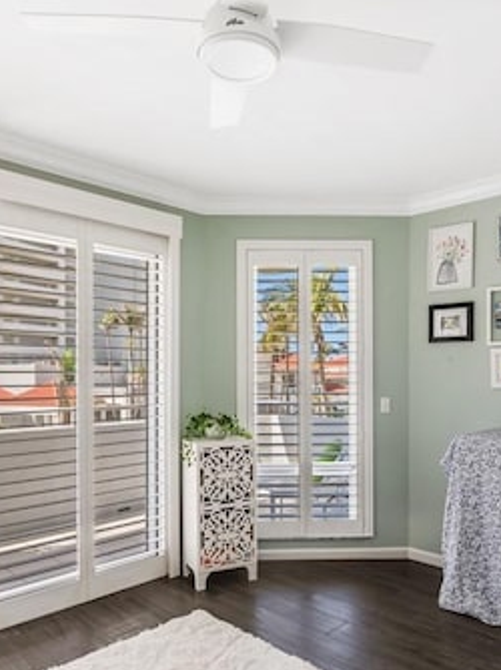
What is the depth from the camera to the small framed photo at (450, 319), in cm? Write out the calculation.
Opposite edges: (428, 322), (474, 322)
Physical size across the view ≈ 31.7 cm
Size in pixels = 474 - 428 = 46 px
Focal length ≈ 590 px
Distance from the camera = focal length × physical size / size in pixels = 590 × 31.7 / 46 = 406.6 cm
